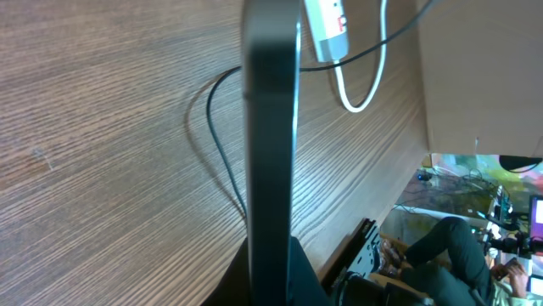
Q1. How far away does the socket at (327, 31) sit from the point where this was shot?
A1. 0.37 meters

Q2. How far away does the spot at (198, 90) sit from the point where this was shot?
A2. 0.27 meters

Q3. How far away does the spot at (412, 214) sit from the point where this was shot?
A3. 2.19 meters

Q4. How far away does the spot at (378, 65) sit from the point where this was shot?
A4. 0.53 meters

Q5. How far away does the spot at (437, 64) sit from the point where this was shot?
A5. 0.67 meters

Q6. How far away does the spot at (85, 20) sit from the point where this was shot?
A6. 0.20 meters

